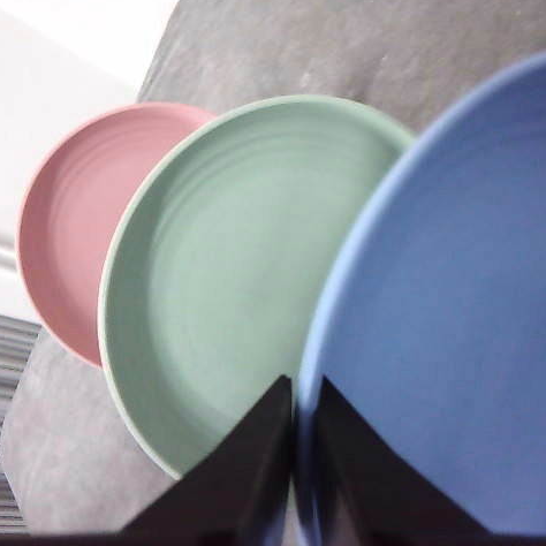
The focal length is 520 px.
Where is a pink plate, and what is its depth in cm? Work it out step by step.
Pixel: (73, 213)
Edge pixels: (43, 323), (142, 103)
Span in pixels = sqrt((142 - 43)**2 + (323 - 103)**2) = 241 px
True span ~ 16.3 cm
Distance from the camera = focal length * true span / span in pixels = 520 * 16.3 / 241 = 35.2 cm
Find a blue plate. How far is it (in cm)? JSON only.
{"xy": [498, 293], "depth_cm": 14.3}
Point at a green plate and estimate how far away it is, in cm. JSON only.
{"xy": [222, 271], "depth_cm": 24.8}
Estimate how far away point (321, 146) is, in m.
0.25
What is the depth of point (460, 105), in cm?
12.0
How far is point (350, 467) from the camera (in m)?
0.08
